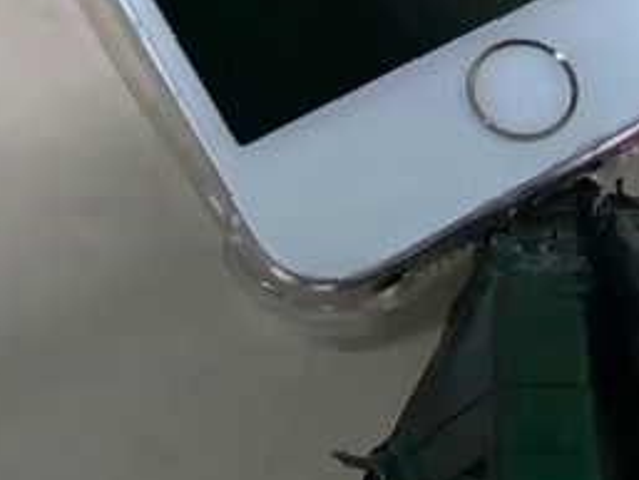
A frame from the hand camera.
- In the actual world, the point at (28, 167) is how far from the point at (177, 312)? (in mm) A rough figure will do. Tell me briefly.
- Looks like 22 mm.
- Tell me the distance between the camera and the point at (346, 180). (in mm) A rough figure will do. Tell me briefly.
- It's about 93 mm away.
- Straight-line distance, the point at (254, 411) to the point at (461, 349)? (in mm) A rough figure will do. Tell me briefly.
- It's about 33 mm.
- Distance from camera to the point at (254, 411): does it exceed 40 mm? Reply YES or NO.
- YES.
- Note to self: check how much farther the point at (177, 312) is from the camera than the point at (461, 349). (in mm) A rough figure will do. Tell me briefly.
- Around 31 mm deeper.
